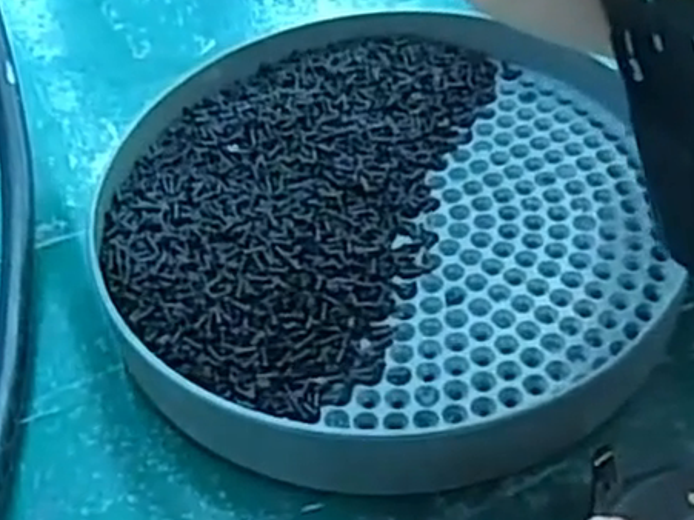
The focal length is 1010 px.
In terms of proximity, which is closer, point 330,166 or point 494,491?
point 494,491

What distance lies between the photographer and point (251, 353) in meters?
0.178

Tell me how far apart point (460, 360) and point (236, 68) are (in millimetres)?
92

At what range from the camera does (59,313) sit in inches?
8.03

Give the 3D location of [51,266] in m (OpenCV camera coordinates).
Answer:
(-0.062, 0.001, 0.212)

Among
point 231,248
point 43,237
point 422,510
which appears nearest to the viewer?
point 422,510

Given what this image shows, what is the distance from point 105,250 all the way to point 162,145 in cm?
3.5

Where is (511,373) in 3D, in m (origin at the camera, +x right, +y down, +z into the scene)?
(0.029, 0.020, 0.177)

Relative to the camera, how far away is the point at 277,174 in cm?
20.6

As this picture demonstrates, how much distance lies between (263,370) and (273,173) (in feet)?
0.156

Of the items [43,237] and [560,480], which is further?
[43,237]

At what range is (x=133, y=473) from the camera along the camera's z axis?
0.177m

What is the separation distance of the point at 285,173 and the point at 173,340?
46 millimetres

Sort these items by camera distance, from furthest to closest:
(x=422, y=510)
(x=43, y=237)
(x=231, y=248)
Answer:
1. (x=43, y=237)
2. (x=231, y=248)
3. (x=422, y=510)

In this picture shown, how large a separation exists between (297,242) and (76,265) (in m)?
0.053

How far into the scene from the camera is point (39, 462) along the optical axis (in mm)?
181

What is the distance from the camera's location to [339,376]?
0.583 feet

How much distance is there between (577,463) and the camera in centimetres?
17.1

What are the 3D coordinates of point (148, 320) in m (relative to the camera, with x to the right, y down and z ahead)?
(-0.036, 0.011, 0.180)

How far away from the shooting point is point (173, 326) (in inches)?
7.08

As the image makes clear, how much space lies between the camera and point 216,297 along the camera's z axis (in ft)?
0.600

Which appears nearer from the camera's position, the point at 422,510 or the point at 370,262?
the point at 422,510
